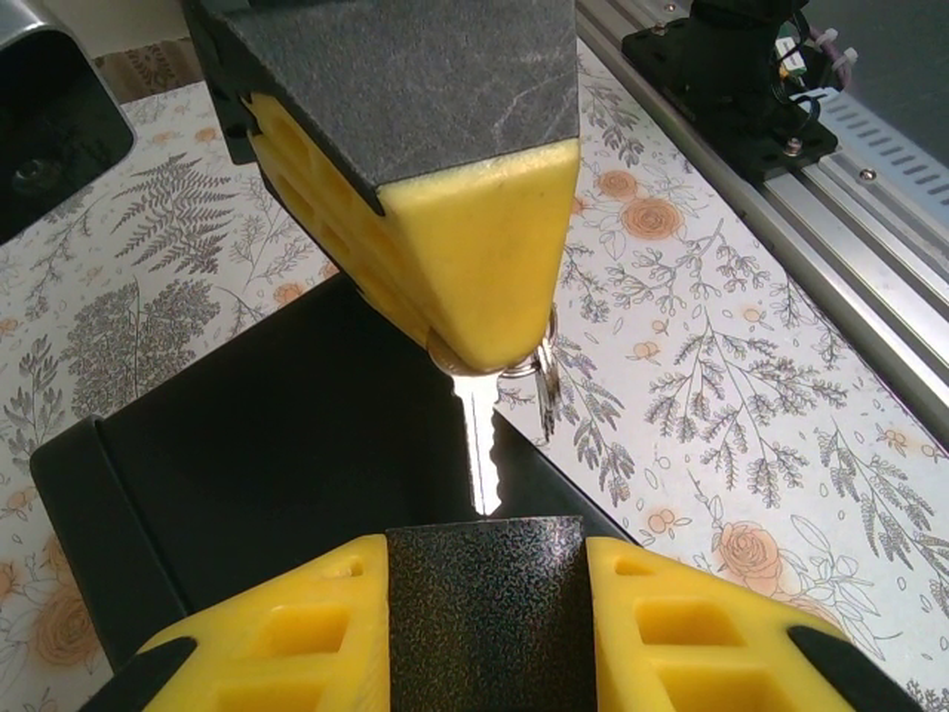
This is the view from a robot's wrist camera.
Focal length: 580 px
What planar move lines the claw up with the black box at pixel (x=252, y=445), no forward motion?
left by 4.9 centimetres; up by 0.2 centimetres
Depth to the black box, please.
about 12.1 centimetres
